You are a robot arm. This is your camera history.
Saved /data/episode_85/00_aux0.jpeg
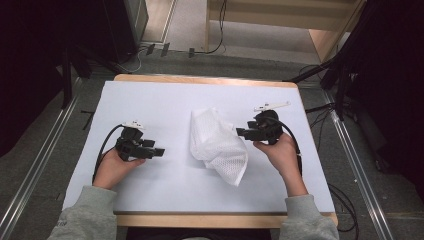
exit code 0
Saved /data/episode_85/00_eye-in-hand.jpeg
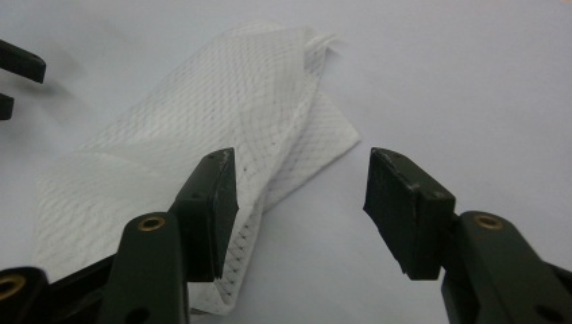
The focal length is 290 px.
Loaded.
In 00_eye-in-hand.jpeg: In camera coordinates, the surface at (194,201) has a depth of 7.2 cm.
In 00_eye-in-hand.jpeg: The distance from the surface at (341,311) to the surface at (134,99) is 24.6 cm.
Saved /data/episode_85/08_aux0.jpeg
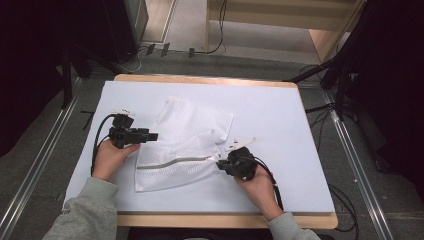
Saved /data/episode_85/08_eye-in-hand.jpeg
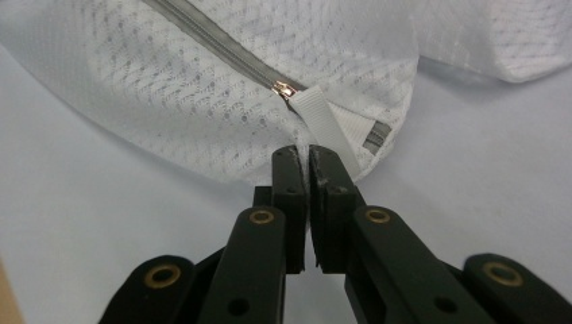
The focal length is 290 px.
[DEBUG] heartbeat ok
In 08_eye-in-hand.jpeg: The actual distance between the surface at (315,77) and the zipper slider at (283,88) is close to 1.6 cm.
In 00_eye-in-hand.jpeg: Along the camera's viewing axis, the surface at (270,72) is 25.6 cm out.
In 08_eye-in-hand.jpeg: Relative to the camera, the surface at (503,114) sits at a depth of 13.0 cm.
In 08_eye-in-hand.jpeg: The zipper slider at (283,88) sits 12.7 cm from the camera.
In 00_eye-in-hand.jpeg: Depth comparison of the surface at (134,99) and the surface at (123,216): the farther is the surface at (134,99).
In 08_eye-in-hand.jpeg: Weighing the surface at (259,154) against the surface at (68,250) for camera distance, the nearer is the surface at (259,154).
